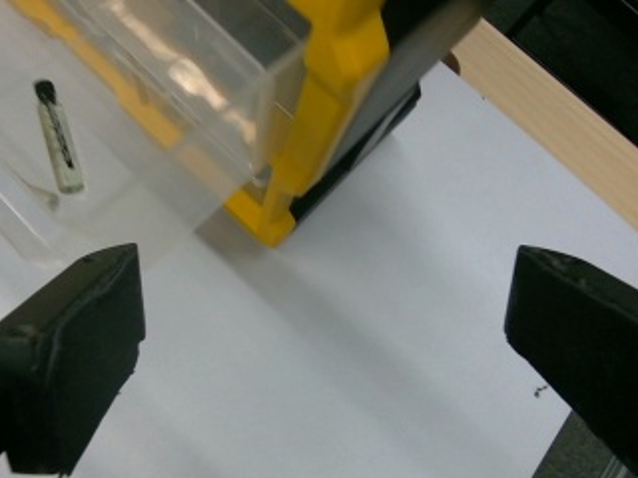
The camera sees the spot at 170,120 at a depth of 296 mm.
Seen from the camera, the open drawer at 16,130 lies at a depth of 293 mm.
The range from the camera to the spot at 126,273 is 81 mm.
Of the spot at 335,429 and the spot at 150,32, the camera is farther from the spot at 335,429.
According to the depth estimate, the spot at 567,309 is 81 mm from the camera.
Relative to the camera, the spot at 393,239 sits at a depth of 331 mm.
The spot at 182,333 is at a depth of 281 mm.
